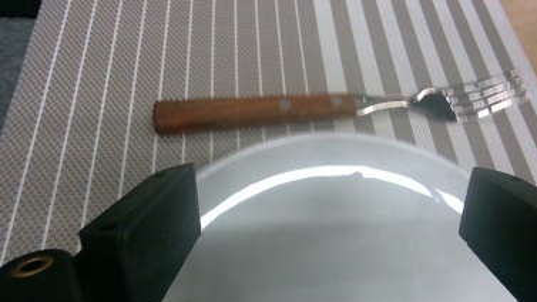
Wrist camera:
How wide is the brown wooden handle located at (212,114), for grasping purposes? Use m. 0.013
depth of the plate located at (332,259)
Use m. 0.133
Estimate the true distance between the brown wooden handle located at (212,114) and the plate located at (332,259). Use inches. 3.4
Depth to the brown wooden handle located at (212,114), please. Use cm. 14.4
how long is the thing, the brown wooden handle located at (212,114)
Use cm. 10.0
